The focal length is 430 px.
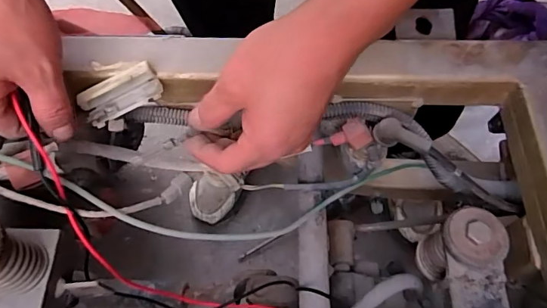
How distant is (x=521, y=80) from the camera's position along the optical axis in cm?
32.4

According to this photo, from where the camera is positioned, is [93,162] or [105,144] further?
[93,162]

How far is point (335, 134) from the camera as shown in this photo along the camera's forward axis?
13.66 inches

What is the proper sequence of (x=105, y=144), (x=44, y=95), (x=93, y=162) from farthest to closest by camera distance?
(x=93, y=162) > (x=105, y=144) > (x=44, y=95)

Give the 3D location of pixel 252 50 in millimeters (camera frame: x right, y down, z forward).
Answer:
(-13, -63, 262)

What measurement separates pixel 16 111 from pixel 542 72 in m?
0.375

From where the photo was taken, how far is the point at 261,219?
761mm

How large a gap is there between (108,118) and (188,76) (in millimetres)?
69

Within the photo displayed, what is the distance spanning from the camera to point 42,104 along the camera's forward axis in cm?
27.8

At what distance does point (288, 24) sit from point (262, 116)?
55 millimetres

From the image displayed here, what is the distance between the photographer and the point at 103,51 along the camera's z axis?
33.5cm

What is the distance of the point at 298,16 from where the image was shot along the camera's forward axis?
0.247 meters

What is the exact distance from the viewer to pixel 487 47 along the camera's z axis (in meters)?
0.335

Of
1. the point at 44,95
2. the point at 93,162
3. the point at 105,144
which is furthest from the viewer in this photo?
the point at 93,162

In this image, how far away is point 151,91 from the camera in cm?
32.7

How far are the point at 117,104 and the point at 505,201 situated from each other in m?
0.309

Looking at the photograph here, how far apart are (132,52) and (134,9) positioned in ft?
0.309

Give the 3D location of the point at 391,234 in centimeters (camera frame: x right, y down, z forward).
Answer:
(20.1, 13.6, 73.5)

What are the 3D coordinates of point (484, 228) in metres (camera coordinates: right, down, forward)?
(0.146, 0.052, 0.300)

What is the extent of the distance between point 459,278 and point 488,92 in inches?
5.71

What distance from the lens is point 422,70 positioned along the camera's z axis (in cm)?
32.5

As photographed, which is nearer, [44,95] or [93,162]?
[44,95]

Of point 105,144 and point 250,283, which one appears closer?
point 105,144
